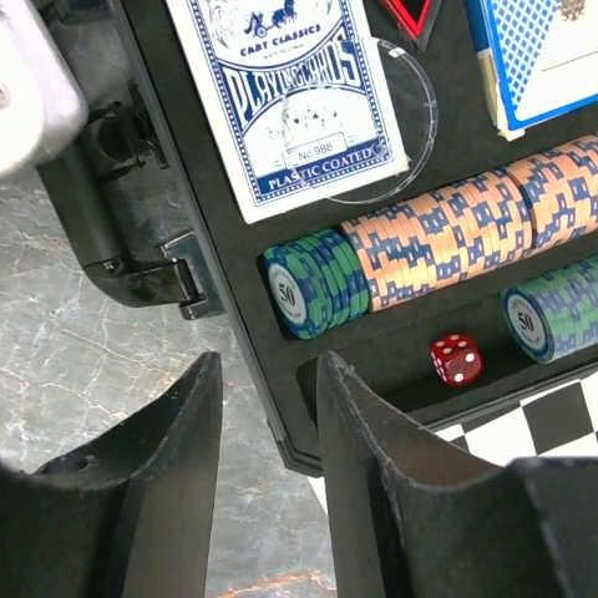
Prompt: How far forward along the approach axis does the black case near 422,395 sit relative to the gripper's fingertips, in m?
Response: 0.045 m.

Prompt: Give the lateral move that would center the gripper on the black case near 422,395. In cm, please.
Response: 7.2 cm to the right.

